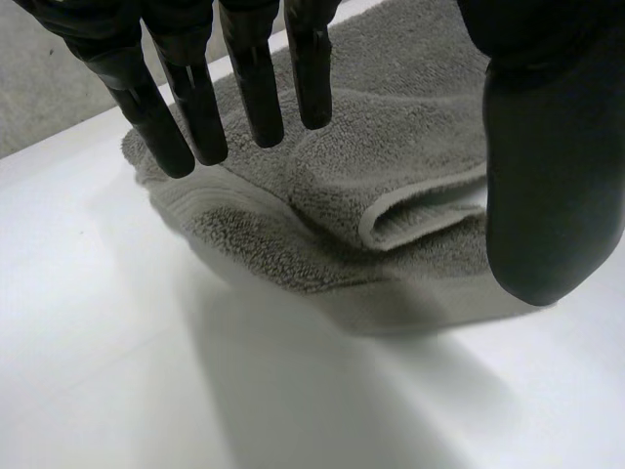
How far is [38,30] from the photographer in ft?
1.75

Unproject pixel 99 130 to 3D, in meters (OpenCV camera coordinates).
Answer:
(-0.295, -0.148, 0.524)

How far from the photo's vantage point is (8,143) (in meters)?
0.58

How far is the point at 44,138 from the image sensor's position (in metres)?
0.59

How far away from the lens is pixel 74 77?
57.6 cm

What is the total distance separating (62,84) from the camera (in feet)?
1.88

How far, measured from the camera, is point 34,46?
1.763 ft

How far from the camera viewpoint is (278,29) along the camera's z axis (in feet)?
2.24

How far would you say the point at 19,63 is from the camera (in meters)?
0.54

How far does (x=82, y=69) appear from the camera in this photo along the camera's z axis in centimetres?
57.6
